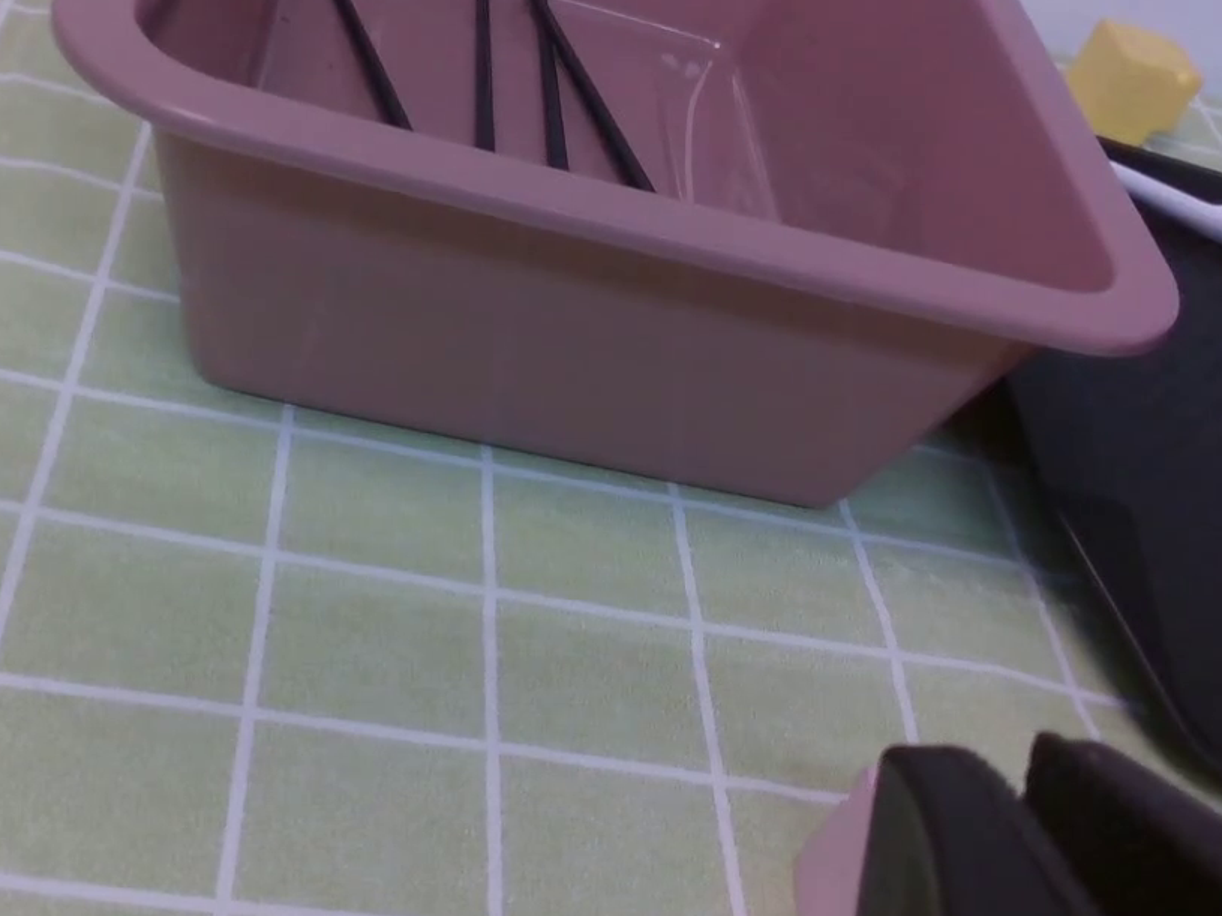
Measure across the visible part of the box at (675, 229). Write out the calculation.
True size ≈ 20.8 cm
Edge pixels: (170, 229), (1144, 229)
Size in the image = 1144 - 170 = 974 px
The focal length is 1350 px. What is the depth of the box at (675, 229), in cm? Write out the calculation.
Distance from the camera = focal length * true size / size in the image = 1350 * 20.8 / 974 = 28.8 cm
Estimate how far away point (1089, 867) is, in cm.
9.6
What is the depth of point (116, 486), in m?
0.284
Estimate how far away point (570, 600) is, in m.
0.298
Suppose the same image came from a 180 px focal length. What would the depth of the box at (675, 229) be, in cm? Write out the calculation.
Distance from the camera = focal length * true size / size in the image = 180 * 20.8 / 974 = 3.8 cm
